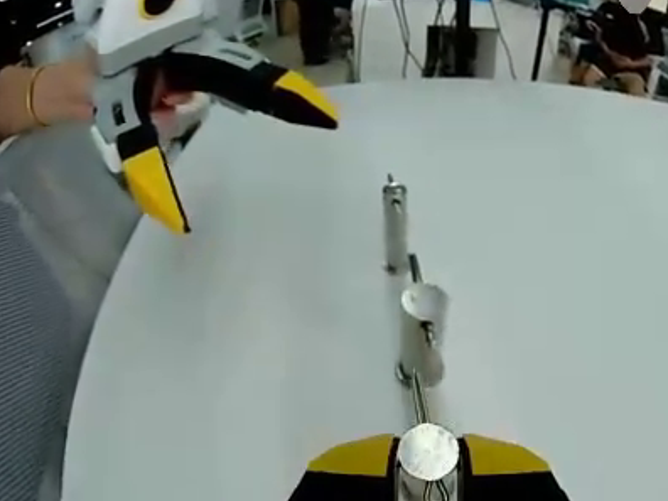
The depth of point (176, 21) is 18 centimeters.
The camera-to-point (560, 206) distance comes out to 26 centimeters.
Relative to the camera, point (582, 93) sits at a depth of 46 centimeters.
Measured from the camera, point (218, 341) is 22 centimeters away.
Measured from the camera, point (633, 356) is 15 centimeters away.
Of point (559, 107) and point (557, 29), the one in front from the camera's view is point (559, 107).
